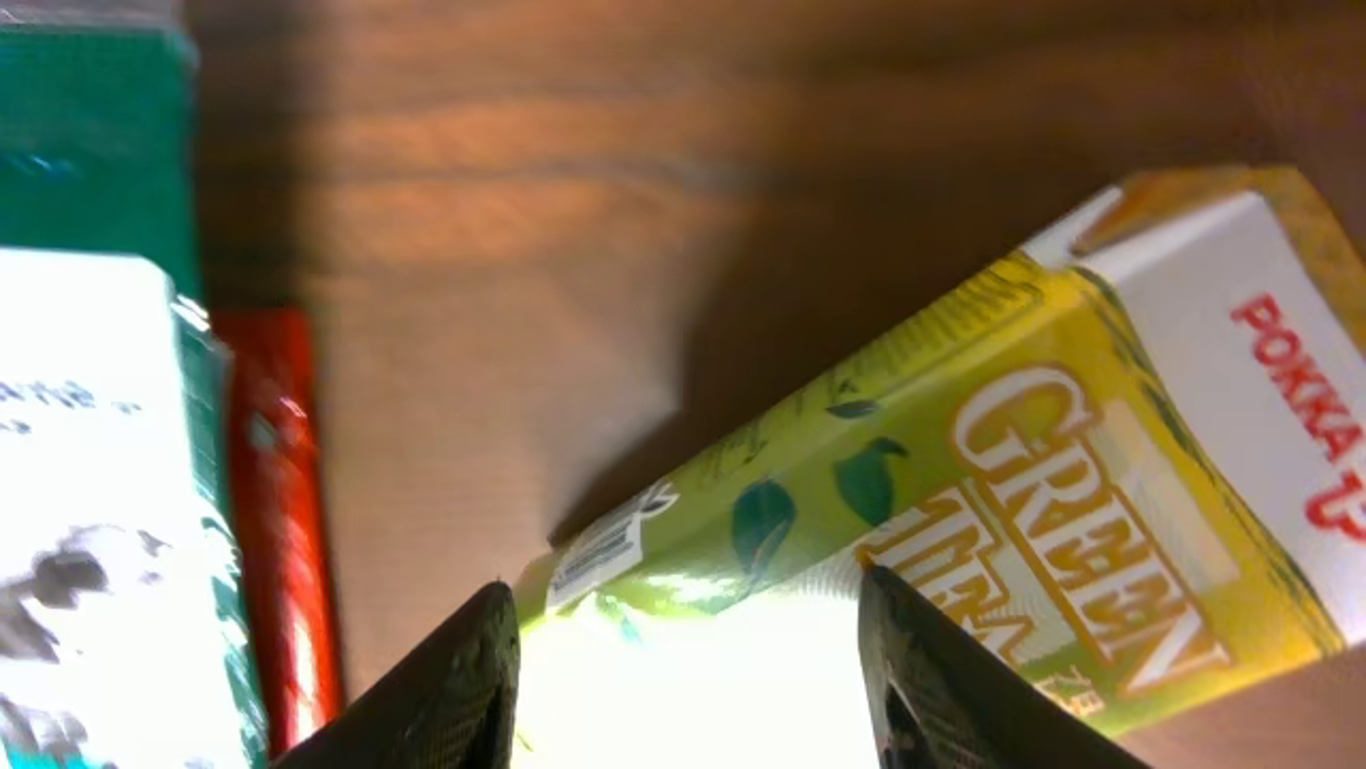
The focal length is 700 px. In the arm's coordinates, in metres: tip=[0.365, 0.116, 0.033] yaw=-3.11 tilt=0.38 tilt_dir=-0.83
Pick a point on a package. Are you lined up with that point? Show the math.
Package: pixel (1078, 449)
Spot straight below the gripper: (691, 606)
Error right in the image ≈ 0.051 m
Error up in the image ≈ 0.026 m
Image right, in the arm's axes = (cos(yaw), sin(yaw)) = (cos(-3.11), sin(-3.11)) = (-1.000, -0.032)
Image up, in the arm's axes = (-sin(yaw), cos(yaw)) = (0.032, -1.000)
Move = error right × image right + error up × image up = 0.051 × (-1.000, -0.032) + 0.026 × (0.032, -1.000) = (-0.050, -0.028) m
Target = tip + move = (0.365, 0.116) + (-0.050, -0.028) = (0.315, 0.088) m
Distance to move = √((-0.050)² + (-0.028)²) = 0.057 m
Lined up (within 0.02 m)? 0.057 ≥ 0.02, so no
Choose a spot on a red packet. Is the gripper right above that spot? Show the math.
Red packet: pixel (272, 441)
Spot straight below the gripper: (691, 606)
Error right in the image ≈ -0.106 m
Error up in the image ≈ 0.011 m
Image right, in the arm's axes = (cos(yaw), sin(yaw)) = (cos(-3.11), sin(-3.11)) = (-1.000, -0.032)
Image up, in the arm's axes = (-sin(yaw), cos(yaw)) = (0.032, -1.000)
Move = error right × image right + error up × image up = -0.106 × (-1.000, -0.032) + 0.011 × (0.032, -1.000) = (0.106, -0.008) m
Target = tip + move = (0.365, 0.116) + (0.106, -0.008) = (0.471, 0.108) m
Distance to move = √(0.106² + (-0.008)²) = 0.106 m
Lined up (within 0.02 m)? 0.106 ≥ 0.02, so no
